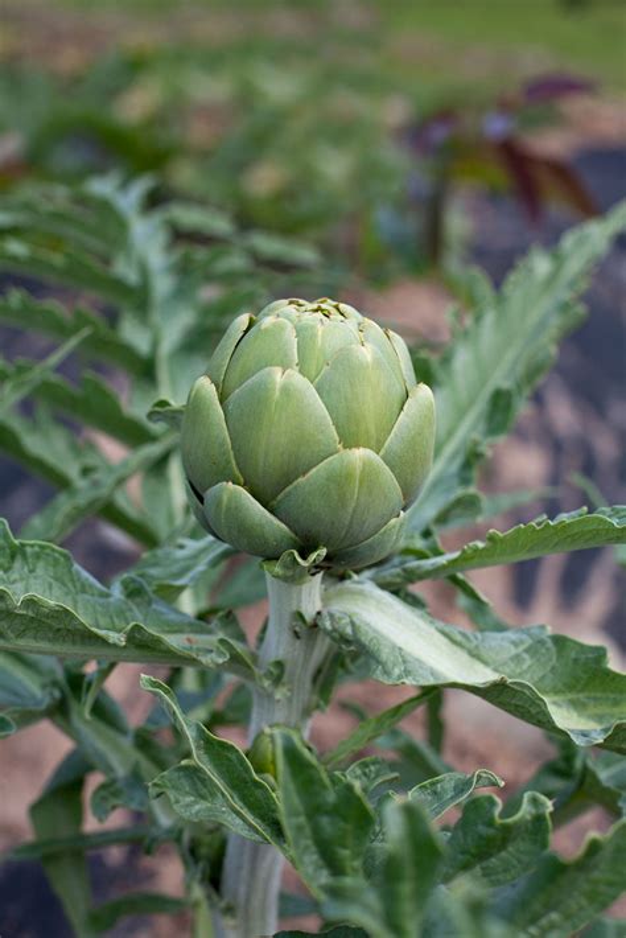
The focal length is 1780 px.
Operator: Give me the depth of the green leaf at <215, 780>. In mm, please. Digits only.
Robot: 608
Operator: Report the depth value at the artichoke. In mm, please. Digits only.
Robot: 618
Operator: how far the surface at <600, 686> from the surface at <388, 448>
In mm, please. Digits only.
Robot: 121
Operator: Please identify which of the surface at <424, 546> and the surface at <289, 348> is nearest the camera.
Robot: surface at <289, 348>
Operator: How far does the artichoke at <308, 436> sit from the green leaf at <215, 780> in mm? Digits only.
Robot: 122
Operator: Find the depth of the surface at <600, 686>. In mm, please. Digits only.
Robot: 659
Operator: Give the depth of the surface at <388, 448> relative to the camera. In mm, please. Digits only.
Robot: 632
